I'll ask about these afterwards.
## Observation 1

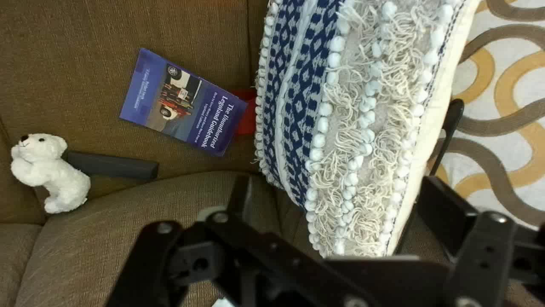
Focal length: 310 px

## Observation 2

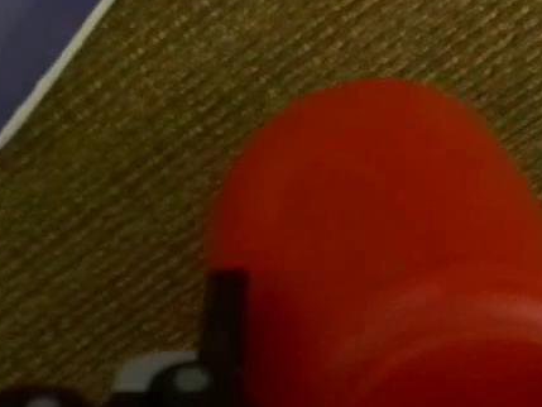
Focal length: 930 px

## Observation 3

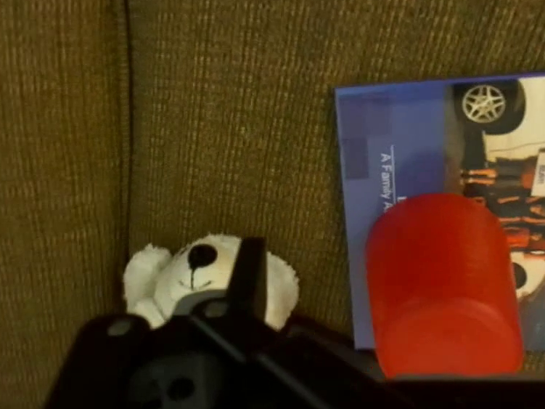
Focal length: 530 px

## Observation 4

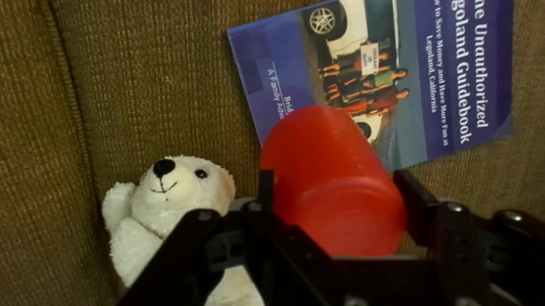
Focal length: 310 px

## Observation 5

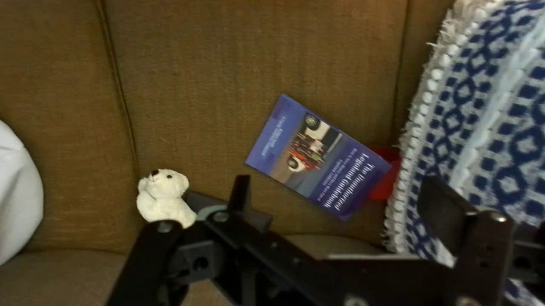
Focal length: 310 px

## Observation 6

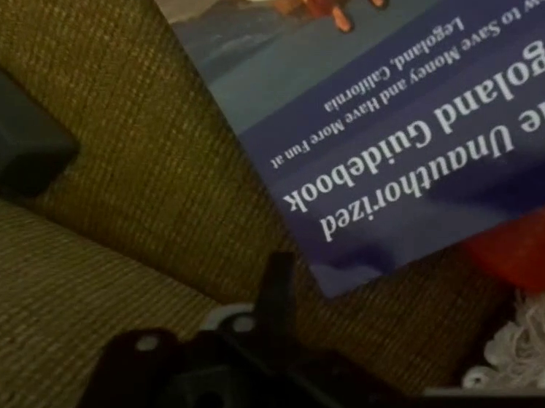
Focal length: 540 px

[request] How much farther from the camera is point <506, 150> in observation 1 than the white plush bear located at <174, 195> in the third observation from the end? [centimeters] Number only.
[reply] 31.3
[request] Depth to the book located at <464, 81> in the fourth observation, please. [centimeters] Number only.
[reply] 26.8
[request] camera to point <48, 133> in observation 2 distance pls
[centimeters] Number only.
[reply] 24.8
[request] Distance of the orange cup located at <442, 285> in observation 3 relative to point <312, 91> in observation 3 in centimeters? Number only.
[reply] 11.7
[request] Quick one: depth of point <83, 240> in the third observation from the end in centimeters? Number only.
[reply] 27.0
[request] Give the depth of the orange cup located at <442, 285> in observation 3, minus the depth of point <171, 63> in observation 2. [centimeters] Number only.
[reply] -3.2
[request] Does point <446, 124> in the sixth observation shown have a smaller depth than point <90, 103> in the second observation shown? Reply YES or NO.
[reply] YES
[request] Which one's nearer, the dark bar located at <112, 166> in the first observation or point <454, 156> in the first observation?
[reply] point <454, 156> in the first observation
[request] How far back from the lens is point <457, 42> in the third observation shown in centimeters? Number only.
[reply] 24.2
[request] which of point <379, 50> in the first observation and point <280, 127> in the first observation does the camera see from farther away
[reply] point <280, 127> in the first observation
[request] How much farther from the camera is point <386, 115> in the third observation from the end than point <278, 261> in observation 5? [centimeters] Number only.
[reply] 18.0
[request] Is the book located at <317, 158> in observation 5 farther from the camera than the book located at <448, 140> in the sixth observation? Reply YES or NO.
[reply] YES
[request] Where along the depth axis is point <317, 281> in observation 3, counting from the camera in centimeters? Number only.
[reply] 30.7
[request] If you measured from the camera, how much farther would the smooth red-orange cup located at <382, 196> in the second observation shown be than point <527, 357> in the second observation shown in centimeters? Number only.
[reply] 2.5
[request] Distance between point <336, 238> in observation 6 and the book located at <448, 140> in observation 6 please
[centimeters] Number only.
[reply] 6.6
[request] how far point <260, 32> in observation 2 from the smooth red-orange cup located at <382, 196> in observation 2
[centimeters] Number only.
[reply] 9.0
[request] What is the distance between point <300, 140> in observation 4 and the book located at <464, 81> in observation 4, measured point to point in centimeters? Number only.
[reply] 18.3
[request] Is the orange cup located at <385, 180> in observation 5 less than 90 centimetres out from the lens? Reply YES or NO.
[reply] YES
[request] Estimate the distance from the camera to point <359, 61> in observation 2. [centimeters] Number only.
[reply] 24.2
